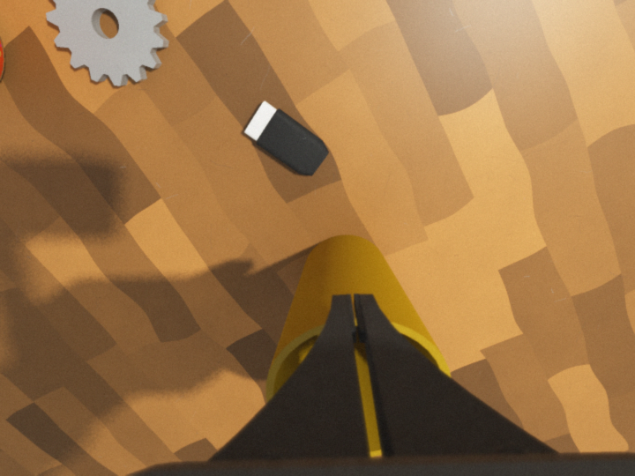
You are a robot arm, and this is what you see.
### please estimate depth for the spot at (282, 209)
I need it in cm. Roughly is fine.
The camera is separated from the spot at (282, 209) by 22 cm.

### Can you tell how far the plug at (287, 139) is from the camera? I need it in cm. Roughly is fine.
The distance from the camera to the plug at (287, 139) is 20 cm.

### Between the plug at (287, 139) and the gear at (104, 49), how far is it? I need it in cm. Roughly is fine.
In the real scene, the gear at (104, 49) and the plug at (287, 139) are separated by 9 cm, point to point.

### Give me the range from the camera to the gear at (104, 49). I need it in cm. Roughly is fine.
The gear at (104, 49) sits 18 cm from the camera.

